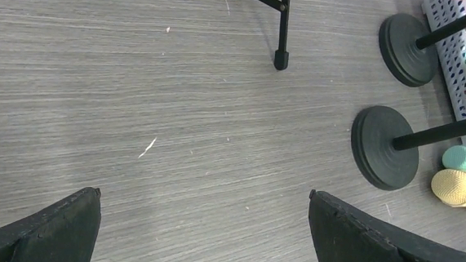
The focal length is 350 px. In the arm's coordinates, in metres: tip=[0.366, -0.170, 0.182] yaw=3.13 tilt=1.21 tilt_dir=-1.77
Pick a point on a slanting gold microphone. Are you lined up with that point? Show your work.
Slanting gold microphone: at (455, 187)
Spot straight below the gripper: (117, 226)
Error right in the picture: about 0.415 m
Error up in the picture: about 0.063 m
Picture right, in the arm's axes = (cos(yaw), sin(yaw)) = (cos(3.13), sin(3.13)) = (-1.000, 0.012)
Picture up, in the arm's axes = (-sin(yaw), cos(yaw)) = (-0.012, -1.000)
Move = error right * picture right + error up * picture up = 0.415 * (-1.000, 0.012) + 0.063 * (-0.012, -1.000) = (-0.416, -0.058) m
Goal = tip + move = (0.366, -0.170) + (-0.416, -0.058) = (-0.050, -0.228) m
Distance to move = sqrt((-0.416)^2 + (-0.058)^2) = 0.420 m
Lined up (within 0.02 m)? 0.420 >= 0.02, so no
